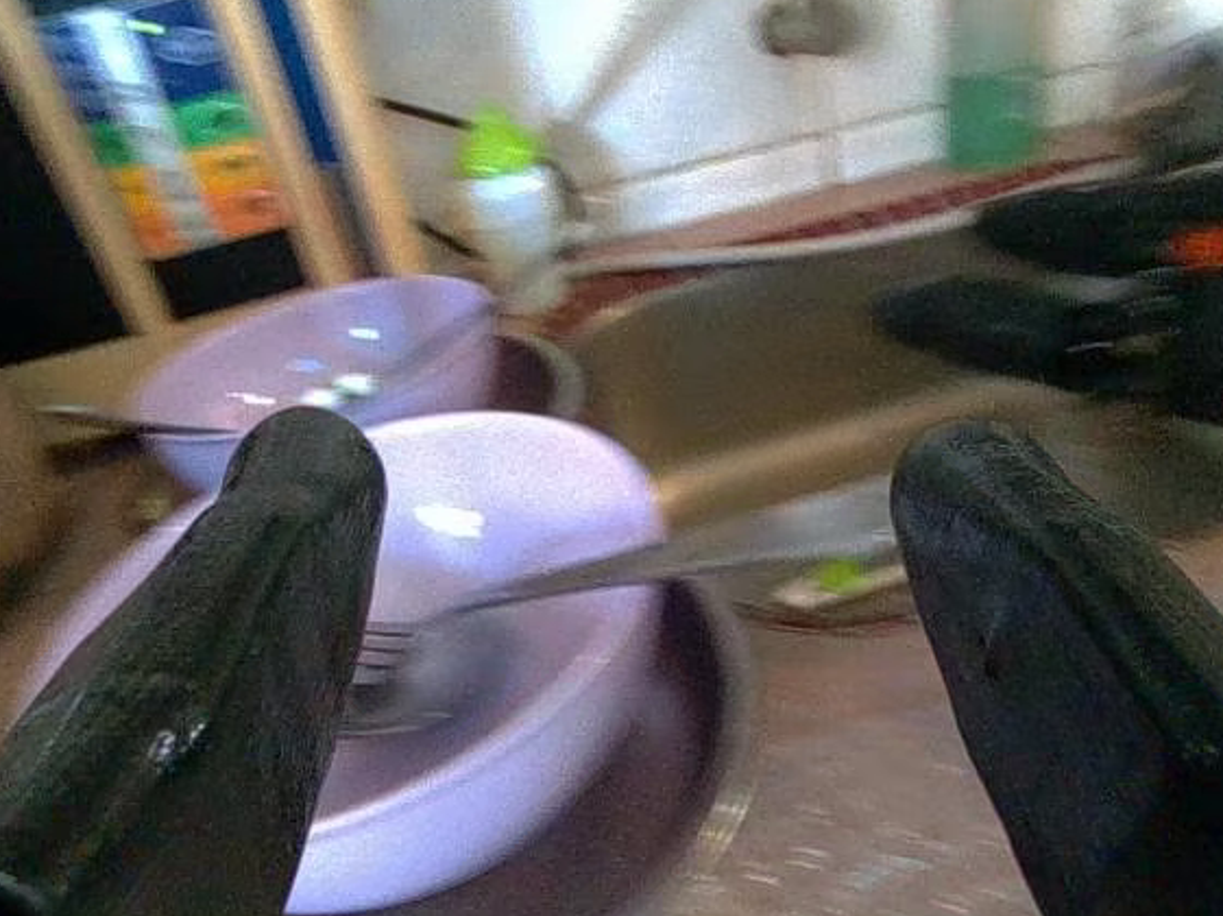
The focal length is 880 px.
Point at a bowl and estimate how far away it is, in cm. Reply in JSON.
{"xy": [297, 352], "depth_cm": 39.8}
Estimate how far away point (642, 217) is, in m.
0.61
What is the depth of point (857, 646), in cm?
24.5
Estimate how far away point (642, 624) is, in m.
0.19
